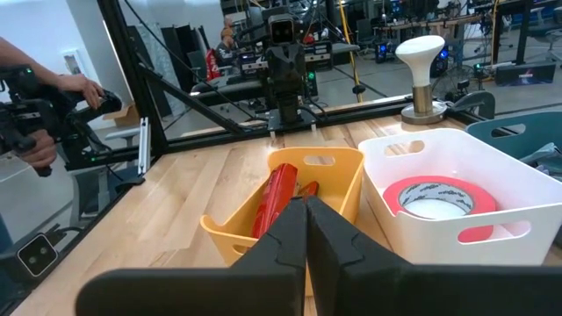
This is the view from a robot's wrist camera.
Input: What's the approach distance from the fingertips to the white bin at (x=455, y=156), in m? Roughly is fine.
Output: about 0.27 m
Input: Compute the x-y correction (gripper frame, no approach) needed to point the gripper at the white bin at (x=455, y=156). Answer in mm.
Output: 228 mm to the right; 75 mm down
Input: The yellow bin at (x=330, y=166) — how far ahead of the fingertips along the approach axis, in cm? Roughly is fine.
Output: about 28 cm
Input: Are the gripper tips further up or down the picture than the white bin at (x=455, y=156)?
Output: down
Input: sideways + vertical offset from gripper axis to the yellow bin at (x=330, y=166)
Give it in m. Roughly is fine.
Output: 0.06 m to the right; 0.10 m down
